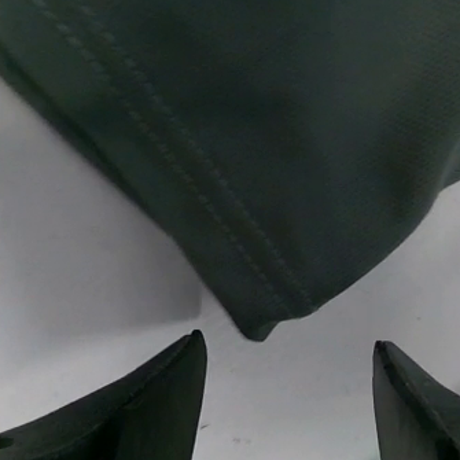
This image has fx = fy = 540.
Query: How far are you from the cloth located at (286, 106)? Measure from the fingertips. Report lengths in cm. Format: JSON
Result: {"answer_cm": 6.5}
